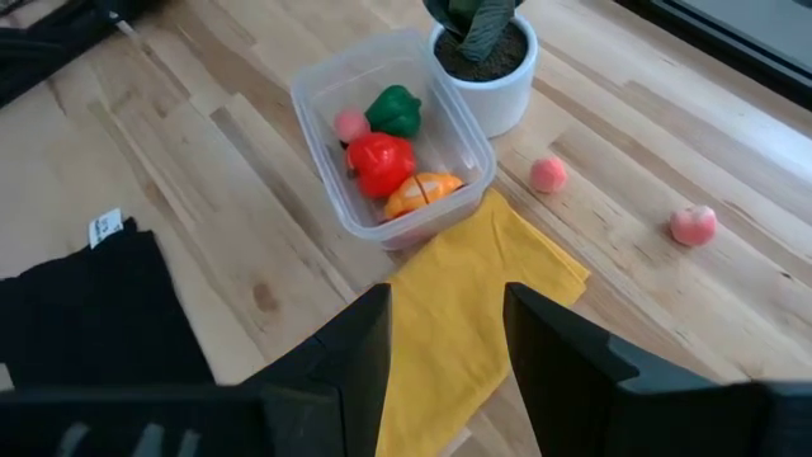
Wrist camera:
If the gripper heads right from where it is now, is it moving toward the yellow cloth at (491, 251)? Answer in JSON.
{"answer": true}
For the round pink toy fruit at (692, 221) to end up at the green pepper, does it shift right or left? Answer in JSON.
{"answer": "left"}
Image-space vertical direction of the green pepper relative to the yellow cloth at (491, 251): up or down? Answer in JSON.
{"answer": "up"}
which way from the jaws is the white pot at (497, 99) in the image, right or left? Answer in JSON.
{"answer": "right"}
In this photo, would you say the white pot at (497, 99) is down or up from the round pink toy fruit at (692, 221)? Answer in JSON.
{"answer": "up"}
